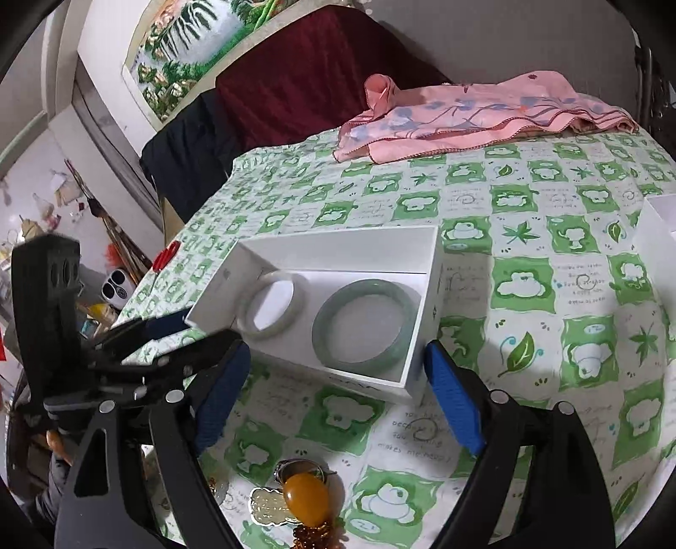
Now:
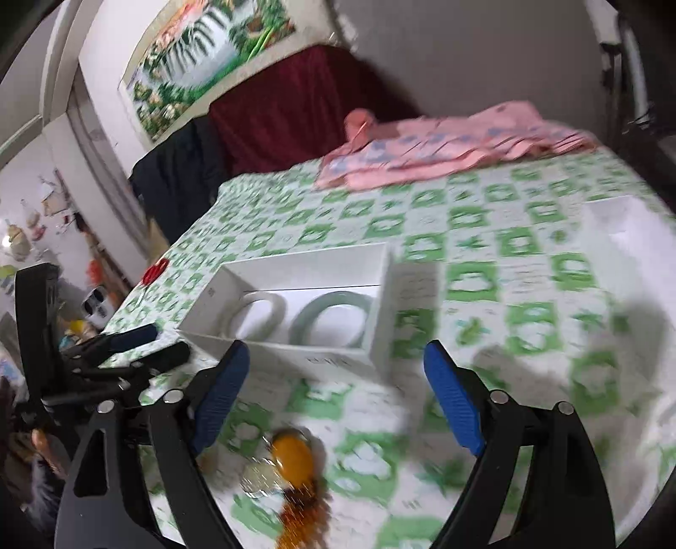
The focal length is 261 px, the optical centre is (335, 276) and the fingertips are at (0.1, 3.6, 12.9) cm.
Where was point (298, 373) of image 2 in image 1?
[318, 386]
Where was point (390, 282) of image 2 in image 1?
[432, 275]
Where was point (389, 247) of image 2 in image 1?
[431, 230]
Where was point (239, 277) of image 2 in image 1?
[257, 254]
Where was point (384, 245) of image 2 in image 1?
[420, 228]
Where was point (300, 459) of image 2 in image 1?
[314, 495]
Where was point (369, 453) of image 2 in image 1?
[393, 496]
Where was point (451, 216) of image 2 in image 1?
[493, 196]
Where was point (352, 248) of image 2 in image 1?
[380, 231]
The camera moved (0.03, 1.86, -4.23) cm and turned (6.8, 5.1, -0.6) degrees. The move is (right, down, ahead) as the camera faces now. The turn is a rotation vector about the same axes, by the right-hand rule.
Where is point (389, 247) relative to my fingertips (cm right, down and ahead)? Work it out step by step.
In image 1: (431, 230)
Lens distortion: small
With the camera's turn undone = (431, 230) rotated by (-6.8, -5.1, 0.6) degrees = (405, 263)
Parallax in x = 405 - 389 = 16 px
Pixels from centre = 405 - 335 = 70 px
Depth = (focal length * move right - pixels from centre * move ahead) / parallax = (261 * 0.03 - 70 * (-4.23)) / 16 = (7.83 - (-296.1)) / 16 = 303.93 / 16 = 19.0 cm
Right of the camera = (x - centre x) * depth / focal length = (389 - 335) * 19.0 / 261 = 3.9 cm
Down from the camera = (y - centre y) * depth / focal length = (247 - 276) * 19.0 / 261 = -2.1 cm
Offset = (right, down, depth) - fingertips = (3.9, -2.1, 19.0) - (0.1, 3.6, 12.9) = (3.8, -5.7, 6.1) cm
Between the fingers? no
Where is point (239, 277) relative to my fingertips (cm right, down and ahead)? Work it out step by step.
In image 1: (257, 254)
Lens distortion: small
With the camera's turn undone = (257, 254) rotated by (-6.8, -5.1, 0.6) degrees = (231, 284)
Parallax in x = 231 - 239 = -8 px, too small to triangulate
Estimated depth: about 27.1 cm
Right of the camera: about -10.5 cm
Down from the camera: about 0.1 cm
Offset = (right, down, depth) - fingertips = (-10.5, 0.1, 27.1) - (0.1, 3.6, 12.9) = (-10.6, -3.5, 14.2) cm
Between the fingers? no
